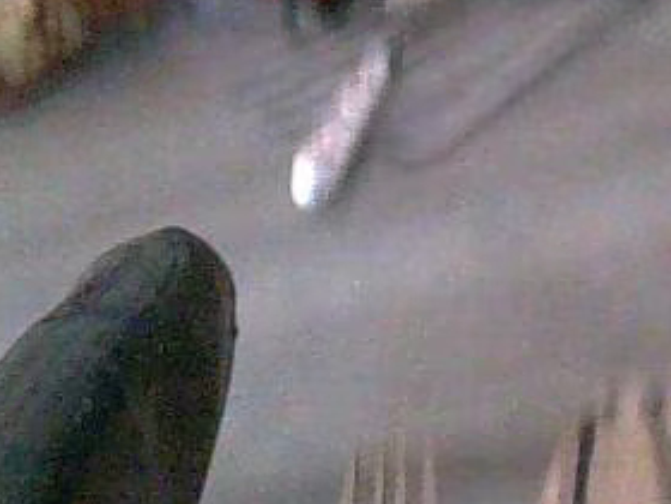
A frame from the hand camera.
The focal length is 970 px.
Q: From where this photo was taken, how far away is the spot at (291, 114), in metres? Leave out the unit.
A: 0.340
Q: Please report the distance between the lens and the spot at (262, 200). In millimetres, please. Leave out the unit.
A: 300
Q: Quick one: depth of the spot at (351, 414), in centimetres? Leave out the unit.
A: 21.4
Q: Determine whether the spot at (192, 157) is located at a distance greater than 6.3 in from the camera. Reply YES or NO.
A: YES
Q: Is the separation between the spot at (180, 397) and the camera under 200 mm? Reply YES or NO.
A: YES
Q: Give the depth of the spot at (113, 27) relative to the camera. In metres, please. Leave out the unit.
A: 0.429
